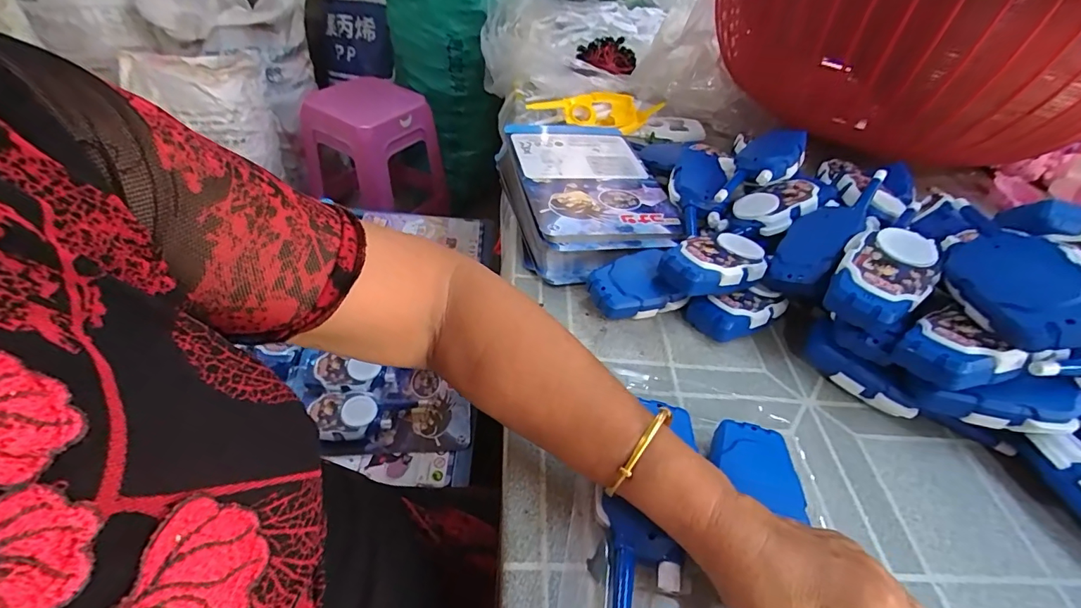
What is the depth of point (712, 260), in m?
0.428
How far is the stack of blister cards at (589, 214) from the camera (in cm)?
57.5
